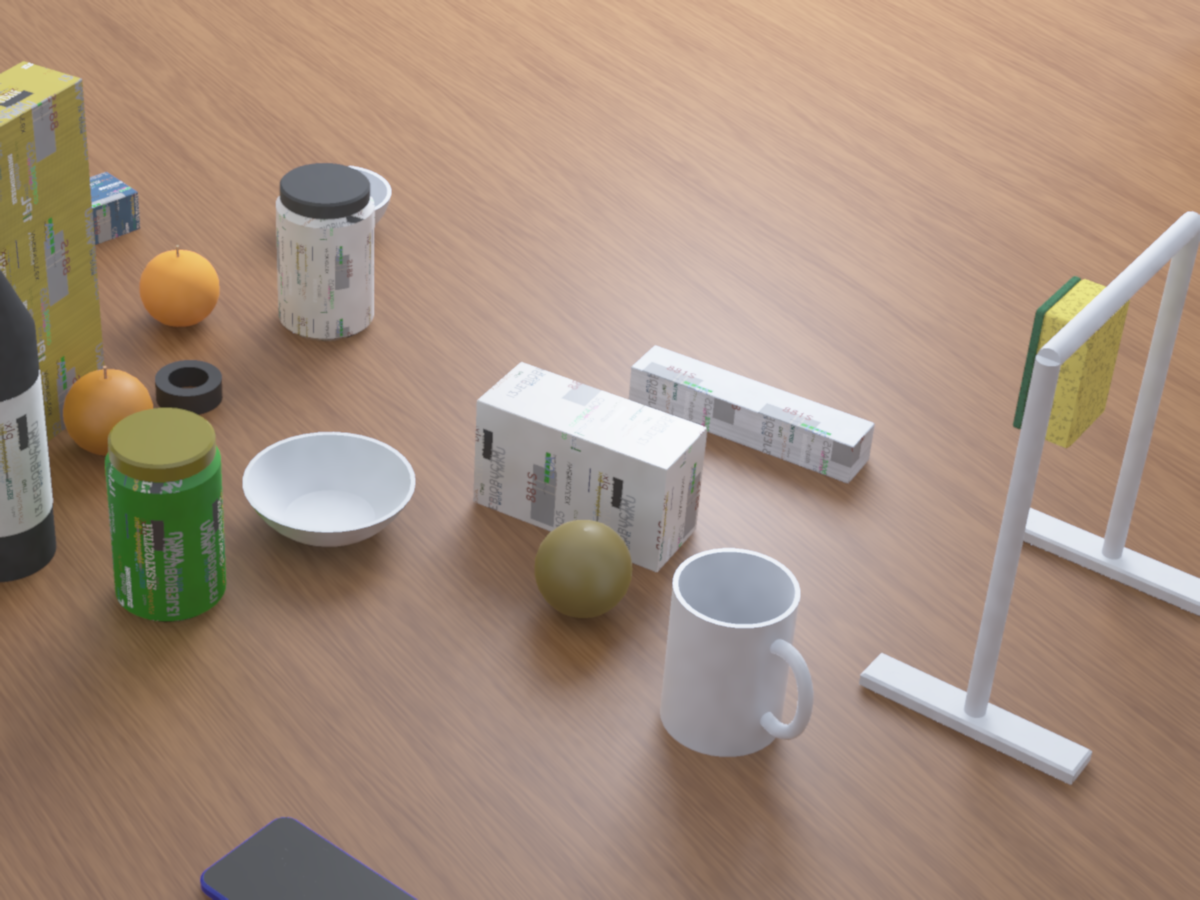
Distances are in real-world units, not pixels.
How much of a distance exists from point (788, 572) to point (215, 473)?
389 millimetres

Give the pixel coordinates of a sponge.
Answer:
[1079, 368]

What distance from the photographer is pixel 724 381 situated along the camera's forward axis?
5.793ft

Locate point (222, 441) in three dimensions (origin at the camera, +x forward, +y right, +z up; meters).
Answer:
(1.715, -0.293, 0.007)

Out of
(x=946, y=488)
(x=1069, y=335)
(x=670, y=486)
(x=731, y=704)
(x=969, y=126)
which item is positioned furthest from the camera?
(x=969, y=126)

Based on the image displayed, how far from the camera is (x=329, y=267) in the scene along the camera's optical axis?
5.899ft

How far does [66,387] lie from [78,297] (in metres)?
0.073

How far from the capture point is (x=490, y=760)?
4.719ft

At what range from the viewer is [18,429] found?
1.496 meters

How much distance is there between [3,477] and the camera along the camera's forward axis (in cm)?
150.9

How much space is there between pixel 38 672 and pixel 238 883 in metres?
0.250

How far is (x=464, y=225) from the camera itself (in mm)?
2021

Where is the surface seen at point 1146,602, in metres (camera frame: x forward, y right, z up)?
(1.620, 0.401, -0.112)

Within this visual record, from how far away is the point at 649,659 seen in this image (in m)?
1.532

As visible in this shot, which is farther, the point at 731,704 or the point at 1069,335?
the point at 731,704

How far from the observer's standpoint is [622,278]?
1.960 meters

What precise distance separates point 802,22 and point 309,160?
637mm

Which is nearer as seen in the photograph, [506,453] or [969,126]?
[506,453]
